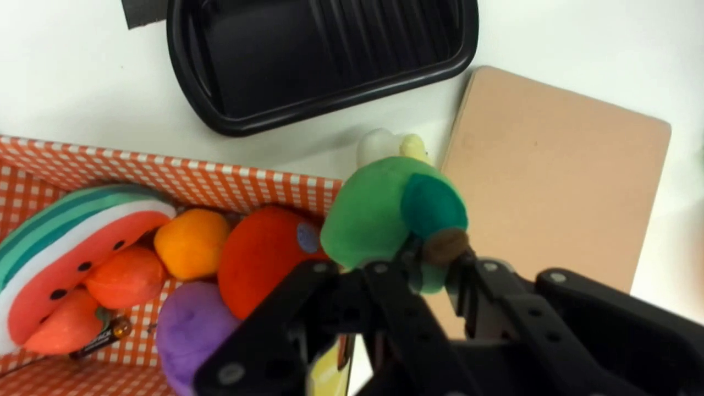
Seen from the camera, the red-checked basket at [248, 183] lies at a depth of 26.5 cm.
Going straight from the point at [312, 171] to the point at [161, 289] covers 14.9 cm.
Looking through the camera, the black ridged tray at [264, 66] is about 35.0 cm away.
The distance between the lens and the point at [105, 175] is 28.1 cm.
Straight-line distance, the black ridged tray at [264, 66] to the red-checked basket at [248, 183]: 13.5 cm.
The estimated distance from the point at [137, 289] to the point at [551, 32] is 39.7 cm.
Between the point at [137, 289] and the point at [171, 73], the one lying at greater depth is the point at [171, 73].
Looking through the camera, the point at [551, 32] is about 35.6 cm away.
